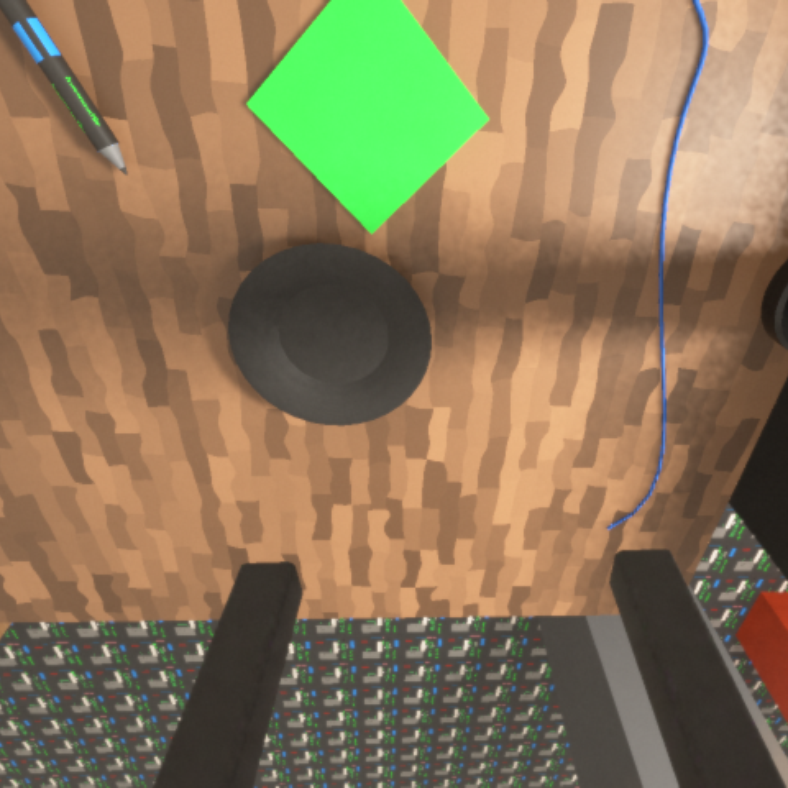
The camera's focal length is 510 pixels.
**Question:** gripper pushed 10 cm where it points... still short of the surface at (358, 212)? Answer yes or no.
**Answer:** yes

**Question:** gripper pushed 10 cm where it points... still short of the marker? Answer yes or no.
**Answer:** yes

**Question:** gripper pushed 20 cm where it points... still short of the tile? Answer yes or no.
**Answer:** yes

